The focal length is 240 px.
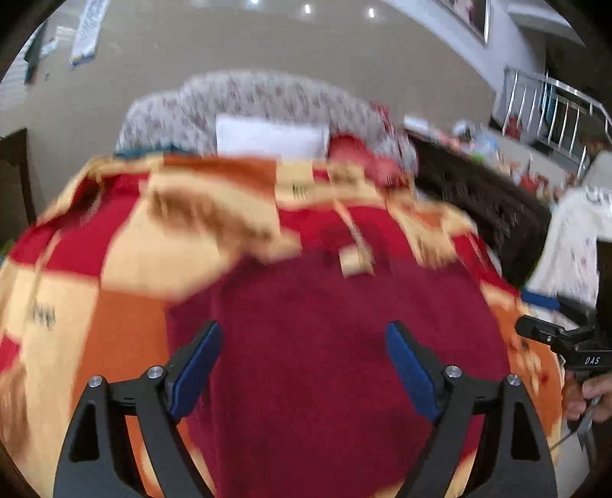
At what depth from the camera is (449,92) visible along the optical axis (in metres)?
1.143

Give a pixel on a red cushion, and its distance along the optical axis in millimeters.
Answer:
(360, 153), 873 millimeters

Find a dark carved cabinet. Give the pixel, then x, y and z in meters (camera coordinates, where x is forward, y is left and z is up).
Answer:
(478, 199), at (0.884, -0.841, 0.283)

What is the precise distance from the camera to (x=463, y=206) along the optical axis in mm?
975

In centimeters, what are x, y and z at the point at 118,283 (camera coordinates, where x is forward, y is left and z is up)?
(19.1, 19.9, -2.7)

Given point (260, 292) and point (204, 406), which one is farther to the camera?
point (260, 292)

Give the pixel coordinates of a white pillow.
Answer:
(272,138)

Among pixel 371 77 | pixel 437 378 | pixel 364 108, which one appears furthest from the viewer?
pixel 371 77

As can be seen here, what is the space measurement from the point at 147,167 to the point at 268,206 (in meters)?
0.264

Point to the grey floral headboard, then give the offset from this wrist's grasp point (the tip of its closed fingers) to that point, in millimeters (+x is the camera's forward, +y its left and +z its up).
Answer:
[268, 96], offset (583, 135, 633)

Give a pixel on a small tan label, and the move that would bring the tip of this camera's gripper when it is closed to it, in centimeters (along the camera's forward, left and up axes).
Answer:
(356, 262), offset (15.2, -6.3, 2.9)

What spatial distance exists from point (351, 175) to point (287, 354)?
484mm

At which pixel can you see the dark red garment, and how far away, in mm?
(325, 345), 213 mm

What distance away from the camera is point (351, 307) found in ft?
0.815

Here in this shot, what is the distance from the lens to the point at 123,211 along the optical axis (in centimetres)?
26.7

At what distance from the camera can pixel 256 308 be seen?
0.702ft

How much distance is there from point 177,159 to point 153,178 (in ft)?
0.291

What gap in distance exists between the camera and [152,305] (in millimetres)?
195

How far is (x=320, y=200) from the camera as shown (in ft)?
1.557

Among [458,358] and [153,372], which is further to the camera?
[458,358]

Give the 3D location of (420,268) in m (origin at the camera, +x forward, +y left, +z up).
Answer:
(0.302, -0.163, -0.015)

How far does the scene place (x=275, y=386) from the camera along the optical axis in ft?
0.572

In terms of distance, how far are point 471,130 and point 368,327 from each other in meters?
1.770
